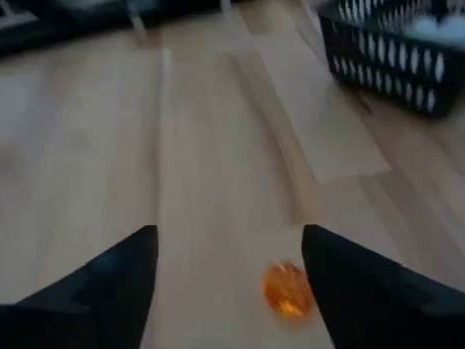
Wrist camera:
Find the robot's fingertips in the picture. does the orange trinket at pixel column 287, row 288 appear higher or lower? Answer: In the picture, the orange trinket at pixel column 287, row 288 appears lower than the robot's fingertips.
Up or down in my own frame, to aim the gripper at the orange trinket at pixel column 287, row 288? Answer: It's down in the gripper's frame.
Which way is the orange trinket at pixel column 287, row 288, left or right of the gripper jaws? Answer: Right, I think.
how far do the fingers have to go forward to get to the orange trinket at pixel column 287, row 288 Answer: Estimated 26 millimeters.
